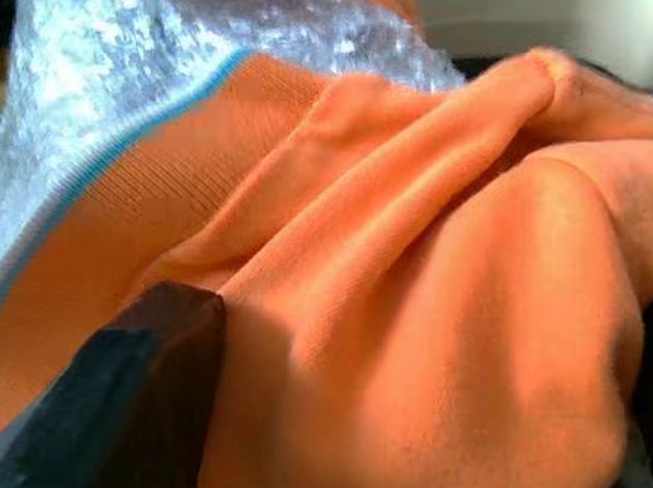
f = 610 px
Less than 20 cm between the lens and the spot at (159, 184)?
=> Yep.
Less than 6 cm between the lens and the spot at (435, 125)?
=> Nope.
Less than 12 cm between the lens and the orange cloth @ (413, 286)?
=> Yep.
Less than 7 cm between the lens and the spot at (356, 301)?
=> Nope.
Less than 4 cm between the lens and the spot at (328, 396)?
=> Nope.
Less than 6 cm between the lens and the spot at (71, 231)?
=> Nope.
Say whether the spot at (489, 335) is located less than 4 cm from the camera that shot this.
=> Nope.
